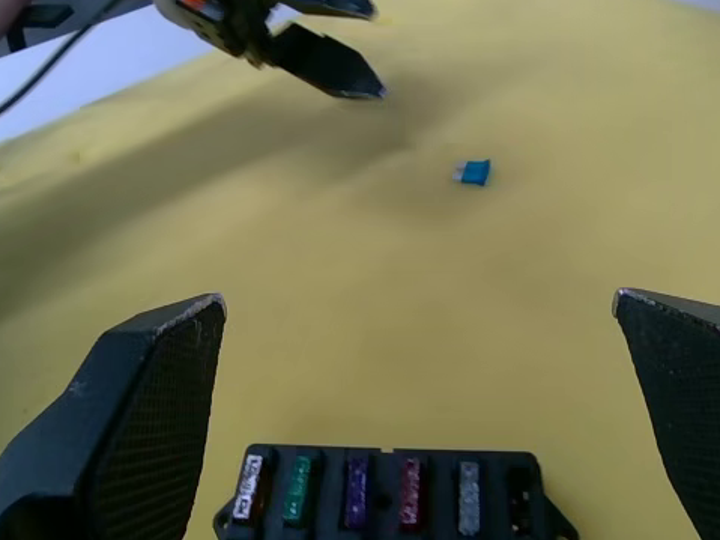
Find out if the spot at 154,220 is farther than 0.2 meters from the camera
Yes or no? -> yes
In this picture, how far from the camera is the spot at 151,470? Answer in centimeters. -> about 7.0 centimeters
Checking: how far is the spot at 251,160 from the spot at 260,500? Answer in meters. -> about 0.214 meters
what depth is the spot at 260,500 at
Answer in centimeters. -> about 17.6 centimeters
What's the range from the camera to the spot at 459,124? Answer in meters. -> about 0.340 meters
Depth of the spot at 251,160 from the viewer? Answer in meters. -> about 0.341 meters
